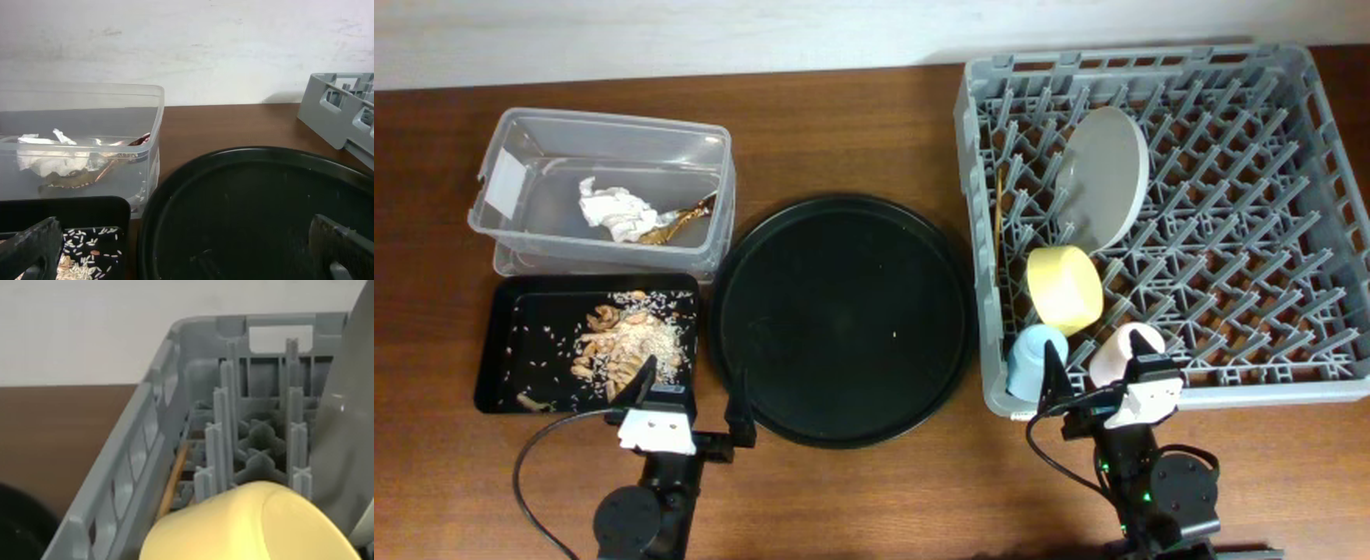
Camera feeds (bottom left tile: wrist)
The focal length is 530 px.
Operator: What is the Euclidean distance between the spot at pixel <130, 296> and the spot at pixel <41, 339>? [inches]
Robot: 4.9
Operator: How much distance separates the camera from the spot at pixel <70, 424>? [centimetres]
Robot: 57.0
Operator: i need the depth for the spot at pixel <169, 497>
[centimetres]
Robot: 39.7
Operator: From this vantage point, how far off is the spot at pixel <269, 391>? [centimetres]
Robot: 54.0
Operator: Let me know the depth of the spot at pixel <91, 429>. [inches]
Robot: 22.0
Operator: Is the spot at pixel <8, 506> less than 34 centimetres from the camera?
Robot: No.
